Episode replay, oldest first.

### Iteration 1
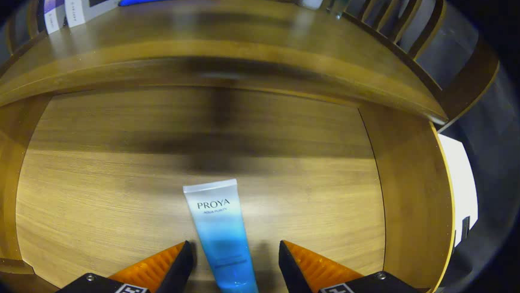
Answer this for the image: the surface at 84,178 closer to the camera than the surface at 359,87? No

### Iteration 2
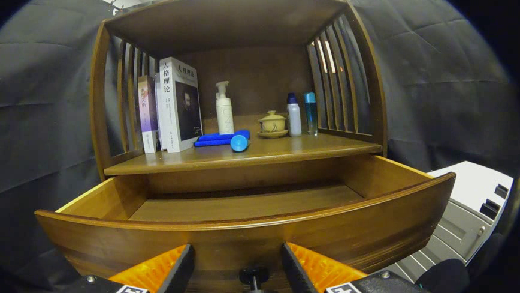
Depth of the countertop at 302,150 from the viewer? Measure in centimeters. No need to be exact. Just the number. 33
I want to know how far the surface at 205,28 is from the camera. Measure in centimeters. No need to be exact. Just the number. 42
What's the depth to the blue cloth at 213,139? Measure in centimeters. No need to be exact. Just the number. 49
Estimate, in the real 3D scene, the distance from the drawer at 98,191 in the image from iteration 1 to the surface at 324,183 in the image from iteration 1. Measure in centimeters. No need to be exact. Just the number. 24

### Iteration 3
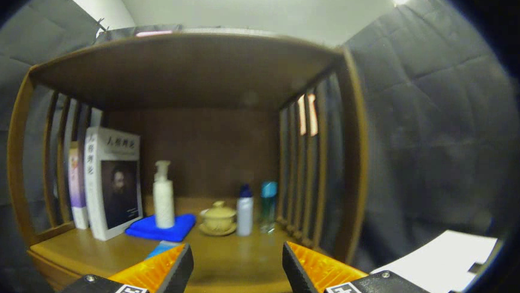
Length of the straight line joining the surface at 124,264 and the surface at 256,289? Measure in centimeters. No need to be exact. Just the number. 21
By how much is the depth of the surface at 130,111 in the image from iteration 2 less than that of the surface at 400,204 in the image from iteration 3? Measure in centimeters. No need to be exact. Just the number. 37
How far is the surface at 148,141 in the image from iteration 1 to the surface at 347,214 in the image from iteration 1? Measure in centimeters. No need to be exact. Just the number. 23

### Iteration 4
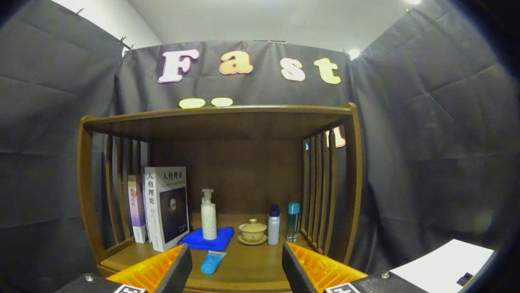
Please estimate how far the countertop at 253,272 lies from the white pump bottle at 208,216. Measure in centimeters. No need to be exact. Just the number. 23
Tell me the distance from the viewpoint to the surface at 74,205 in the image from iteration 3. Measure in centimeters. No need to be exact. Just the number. 27
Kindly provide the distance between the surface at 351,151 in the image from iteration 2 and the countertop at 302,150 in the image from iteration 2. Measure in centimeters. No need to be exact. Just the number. 9
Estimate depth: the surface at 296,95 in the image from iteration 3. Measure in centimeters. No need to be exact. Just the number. 43
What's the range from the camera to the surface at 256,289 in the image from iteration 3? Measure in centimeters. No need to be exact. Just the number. 19
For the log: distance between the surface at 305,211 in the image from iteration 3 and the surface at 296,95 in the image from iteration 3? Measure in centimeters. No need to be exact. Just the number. 28
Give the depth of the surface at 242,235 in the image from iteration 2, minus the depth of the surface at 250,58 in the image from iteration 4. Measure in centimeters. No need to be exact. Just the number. -106
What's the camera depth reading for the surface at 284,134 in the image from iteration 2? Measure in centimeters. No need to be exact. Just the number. 54
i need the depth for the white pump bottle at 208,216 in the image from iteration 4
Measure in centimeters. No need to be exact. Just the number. 51
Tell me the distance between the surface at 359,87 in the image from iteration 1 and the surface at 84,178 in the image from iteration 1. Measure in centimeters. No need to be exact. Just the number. 25
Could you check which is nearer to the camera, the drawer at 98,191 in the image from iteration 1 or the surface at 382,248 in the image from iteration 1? drawer at 98,191 in the image from iteration 1
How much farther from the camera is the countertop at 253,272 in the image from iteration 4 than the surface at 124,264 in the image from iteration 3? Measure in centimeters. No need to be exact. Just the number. 14
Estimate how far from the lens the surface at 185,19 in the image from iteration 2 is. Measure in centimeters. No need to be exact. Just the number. 34
